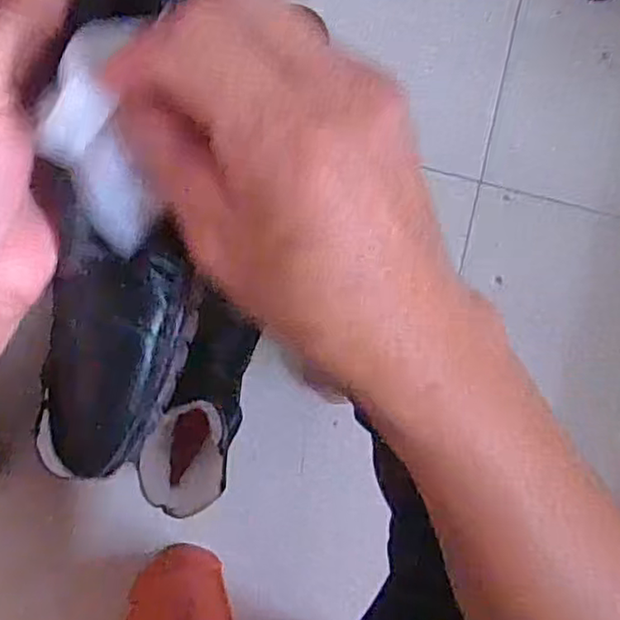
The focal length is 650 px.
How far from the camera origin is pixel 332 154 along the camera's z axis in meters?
0.143

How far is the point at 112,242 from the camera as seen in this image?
0.617ft

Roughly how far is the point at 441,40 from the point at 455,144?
132 mm

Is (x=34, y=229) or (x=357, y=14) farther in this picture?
(x=357, y=14)

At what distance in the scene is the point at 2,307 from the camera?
0.190 meters

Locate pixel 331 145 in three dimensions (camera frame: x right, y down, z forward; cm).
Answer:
(0.5, -3.6, 14.3)

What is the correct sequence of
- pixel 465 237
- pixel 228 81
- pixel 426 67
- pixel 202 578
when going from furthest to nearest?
pixel 426 67 → pixel 465 237 → pixel 202 578 → pixel 228 81

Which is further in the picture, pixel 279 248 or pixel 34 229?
pixel 34 229

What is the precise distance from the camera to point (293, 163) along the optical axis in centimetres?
14.2

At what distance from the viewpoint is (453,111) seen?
2.757 feet

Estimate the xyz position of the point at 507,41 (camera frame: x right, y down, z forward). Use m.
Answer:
(0.230, -0.315, 0.768)

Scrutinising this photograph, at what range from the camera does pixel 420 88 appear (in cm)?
86.0

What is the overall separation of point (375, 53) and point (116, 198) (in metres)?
0.781

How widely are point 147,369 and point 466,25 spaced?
0.747 m

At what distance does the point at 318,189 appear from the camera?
14.4cm

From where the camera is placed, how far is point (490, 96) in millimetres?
796

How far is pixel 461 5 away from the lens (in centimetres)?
80.5

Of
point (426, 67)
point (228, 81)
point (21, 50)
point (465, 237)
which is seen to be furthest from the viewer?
point (426, 67)

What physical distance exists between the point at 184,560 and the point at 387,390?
576mm

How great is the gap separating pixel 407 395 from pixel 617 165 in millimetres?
824

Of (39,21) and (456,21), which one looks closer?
(39,21)

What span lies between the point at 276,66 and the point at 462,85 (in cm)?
74.0

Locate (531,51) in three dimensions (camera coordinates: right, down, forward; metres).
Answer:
(0.262, -0.309, 0.785)
